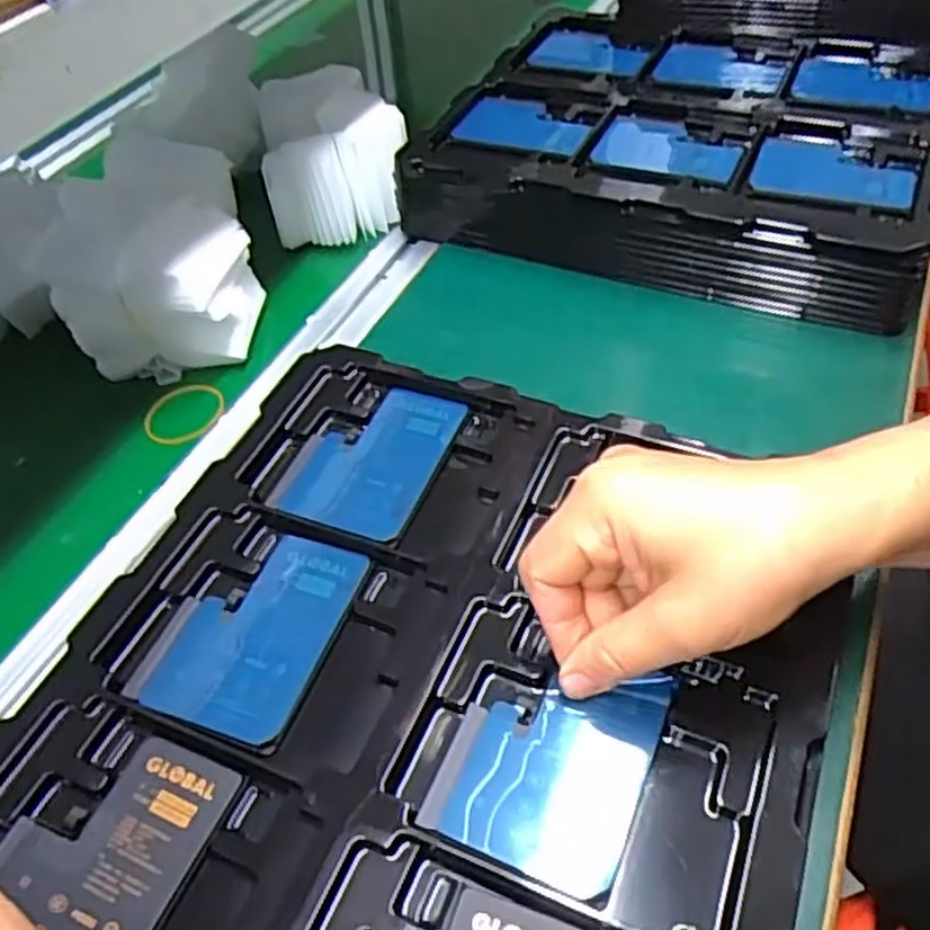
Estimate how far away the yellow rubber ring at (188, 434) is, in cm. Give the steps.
Edge pixels: (146, 436), (222, 394)
Actual size ≈ 5.0 cm
Size in pixels = √((222 - 146)² + (436 - 394)²) = 87 px
Focal length ≈ 830 px
Depth = focal length · actual size / size in pixels = 830 · 5.0 / 87 = 47.7 cm
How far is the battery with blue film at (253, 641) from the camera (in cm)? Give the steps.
Edge pixels: (295, 536), (196, 725)
Actual size ≈ 8.7 cm
Size in pixels = √((295 - 196)² + (725 - 536)²) = 213 px
Depth = focal length · actual size / size in pixels = 830 · 8.7 / 213 = 33.9 cm
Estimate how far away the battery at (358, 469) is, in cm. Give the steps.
Edge pixels: (407, 389), (329, 527)
Actual size ≈ 7.6 cm
Size in pixels = √((407 - 329)² + (527 - 389)²) = 159 px
Depth = focal length · actual size / size in pixels = 830 · 7.6 / 159 = 39.7 cm
